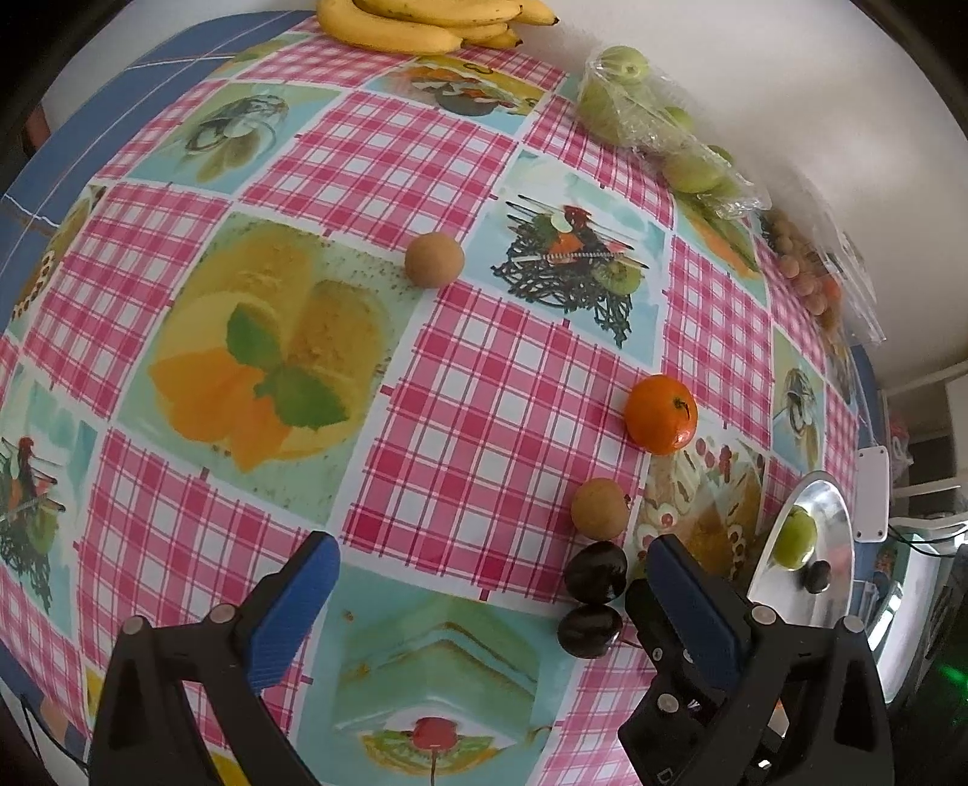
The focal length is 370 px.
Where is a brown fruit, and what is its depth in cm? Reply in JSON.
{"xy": [599, 508], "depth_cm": 14.4}
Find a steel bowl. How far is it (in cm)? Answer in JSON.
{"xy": [778, 587], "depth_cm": 20.7}
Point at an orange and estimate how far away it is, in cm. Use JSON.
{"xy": [660, 410], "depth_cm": 15.5}
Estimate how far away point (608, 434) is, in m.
0.17
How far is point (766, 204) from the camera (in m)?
0.21
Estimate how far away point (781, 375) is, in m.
0.24
